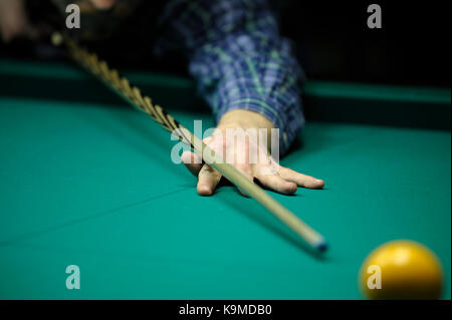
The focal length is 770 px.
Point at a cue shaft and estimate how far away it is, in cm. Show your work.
Location: (189, 139)
Edge pixels: (54, 33), (325, 248)
Apparent size = √((325 − 54)² + (248 − 33)²) = 346 px
True size ≈ 43.2 cm
Distance = focal length × true size / apparent size = 770 × 43.2 / 346 = 96.1 cm
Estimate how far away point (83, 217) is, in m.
0.822
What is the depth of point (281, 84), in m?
1.171
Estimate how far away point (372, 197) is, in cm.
87.3
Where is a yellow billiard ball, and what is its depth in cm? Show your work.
Location: (401, 272)
Edge pixels: (360, 272), (442, 272)
Apparent size = 442 − 360 = 82 px
True size ≈ 7.2 cm
Distance = focal length × true size / apparent size = 770 × 7.2 / 82 = 67.6 cm
